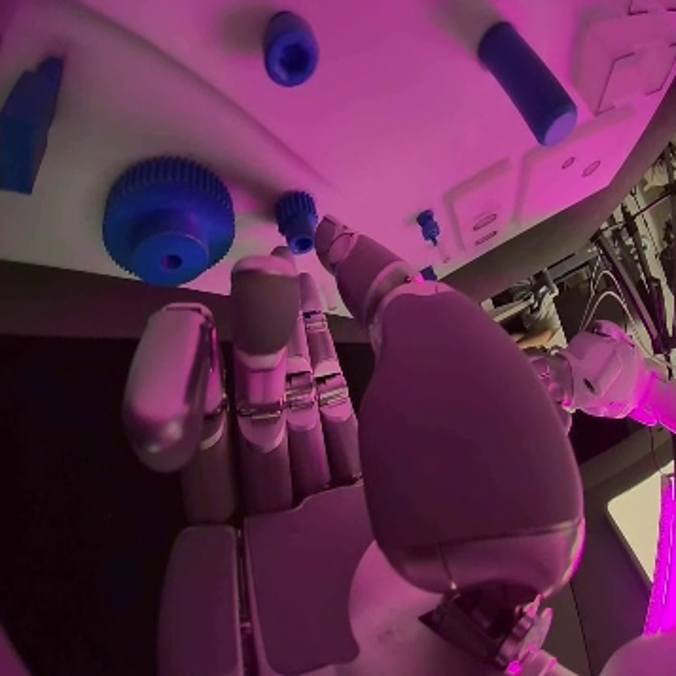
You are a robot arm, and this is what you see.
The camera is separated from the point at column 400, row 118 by 0.095 metres.
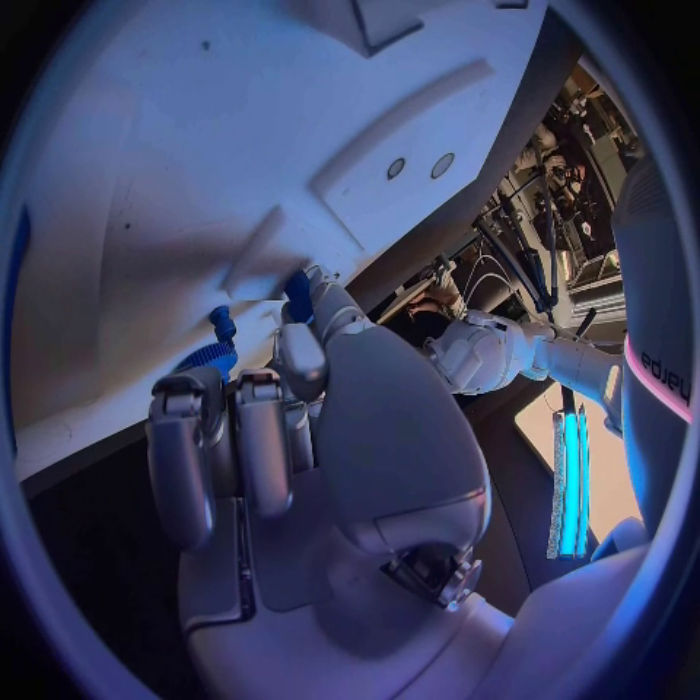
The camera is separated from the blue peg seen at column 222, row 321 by 0.110 metres.
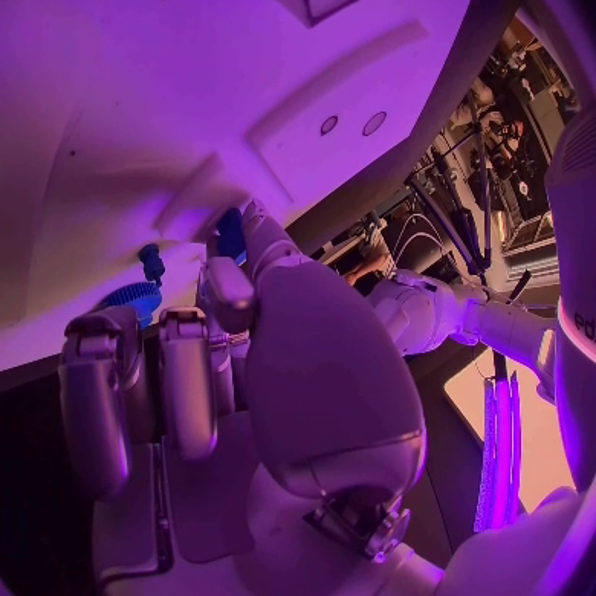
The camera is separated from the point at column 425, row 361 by 2.574 metres.
